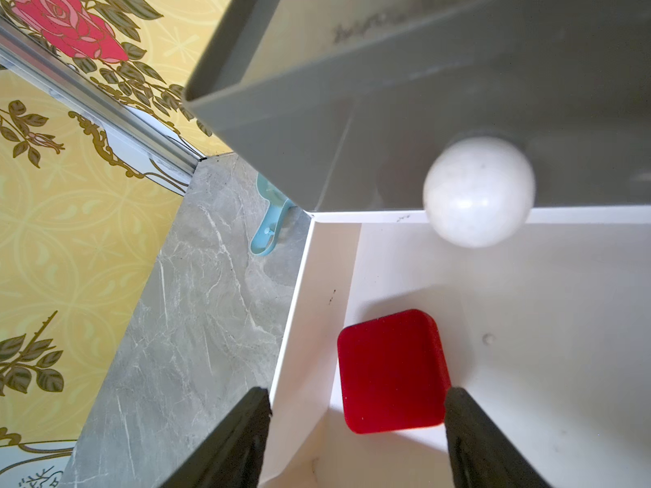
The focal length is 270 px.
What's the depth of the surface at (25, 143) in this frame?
45 centimeters

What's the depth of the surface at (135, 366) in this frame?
44 centimeters

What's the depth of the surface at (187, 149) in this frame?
60 centimeters

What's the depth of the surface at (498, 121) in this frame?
6 centimeters

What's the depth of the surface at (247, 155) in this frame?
11 centimeters

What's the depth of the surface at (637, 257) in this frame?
12 centimeters

